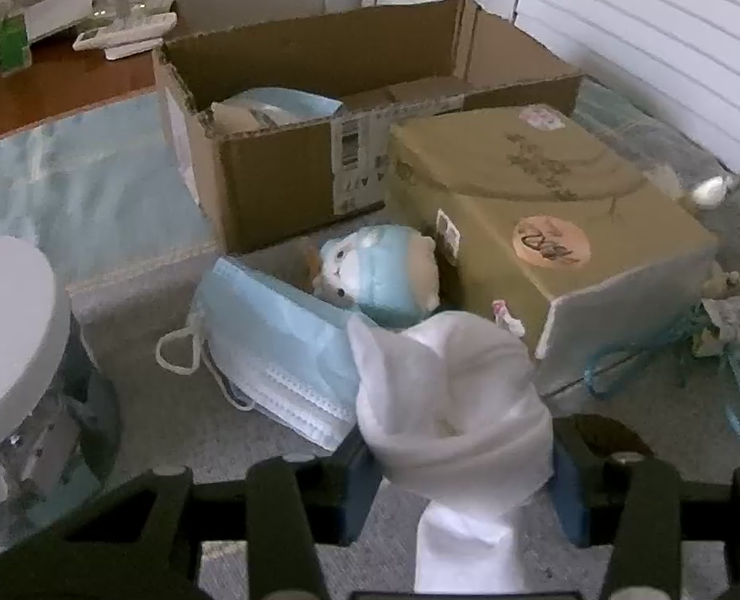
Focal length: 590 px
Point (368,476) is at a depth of 0.12 m.
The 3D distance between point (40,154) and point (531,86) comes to 0.33 m.
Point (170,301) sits 0.27 m from the camera.
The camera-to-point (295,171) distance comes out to 0.27 m.
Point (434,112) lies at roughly 0.29 m from the camera.
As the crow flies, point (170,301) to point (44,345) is 0.11 m.
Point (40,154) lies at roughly 0.37 m from the camera.
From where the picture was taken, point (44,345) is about 0.17 m away.
